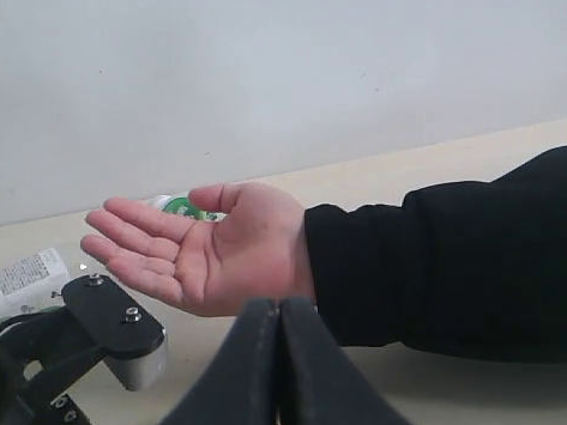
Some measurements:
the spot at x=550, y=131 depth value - 0.658 meters
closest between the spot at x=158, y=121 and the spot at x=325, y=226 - the spot at x=325, y=226
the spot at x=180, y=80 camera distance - 0.645 meters
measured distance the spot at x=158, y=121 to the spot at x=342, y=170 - 0.218 meters
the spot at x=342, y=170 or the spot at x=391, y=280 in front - the spot at x=391, y=280
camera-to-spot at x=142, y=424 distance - 0.406 meters
